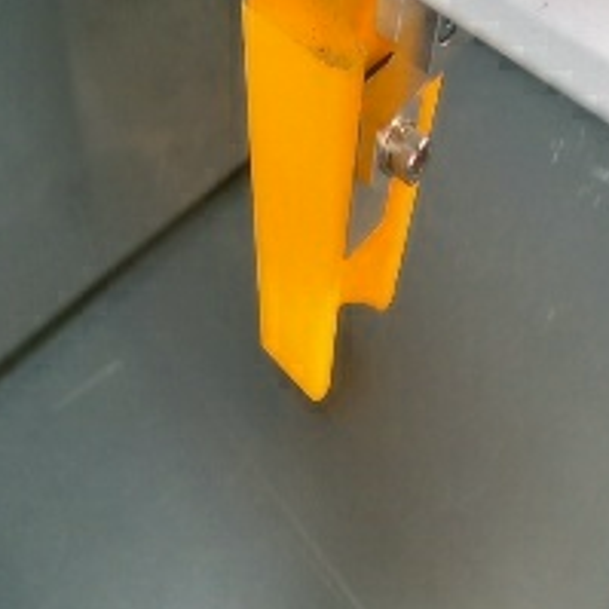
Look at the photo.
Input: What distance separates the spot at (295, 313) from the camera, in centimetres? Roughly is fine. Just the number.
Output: 15
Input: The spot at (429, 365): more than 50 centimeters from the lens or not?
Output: no
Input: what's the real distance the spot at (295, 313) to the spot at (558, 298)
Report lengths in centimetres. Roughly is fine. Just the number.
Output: 13
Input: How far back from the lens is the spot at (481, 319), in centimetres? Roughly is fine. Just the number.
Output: 21
